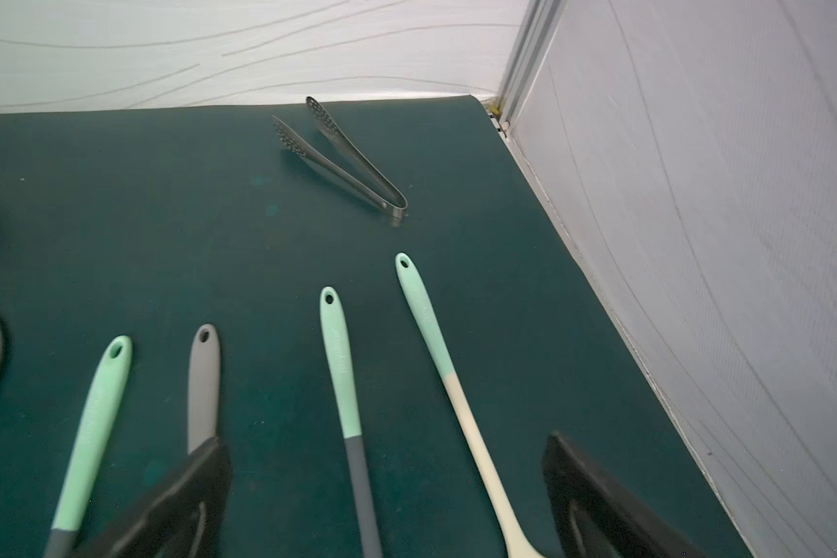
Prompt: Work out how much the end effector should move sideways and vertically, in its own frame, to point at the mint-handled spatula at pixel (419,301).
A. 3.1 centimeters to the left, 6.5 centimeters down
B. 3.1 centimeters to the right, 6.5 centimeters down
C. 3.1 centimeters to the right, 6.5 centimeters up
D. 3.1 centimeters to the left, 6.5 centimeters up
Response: B

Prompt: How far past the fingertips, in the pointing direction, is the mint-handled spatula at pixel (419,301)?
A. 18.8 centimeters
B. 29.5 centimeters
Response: A

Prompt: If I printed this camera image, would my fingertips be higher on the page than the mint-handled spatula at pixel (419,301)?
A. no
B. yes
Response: A

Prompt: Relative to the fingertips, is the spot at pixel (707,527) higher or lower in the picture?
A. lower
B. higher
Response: A

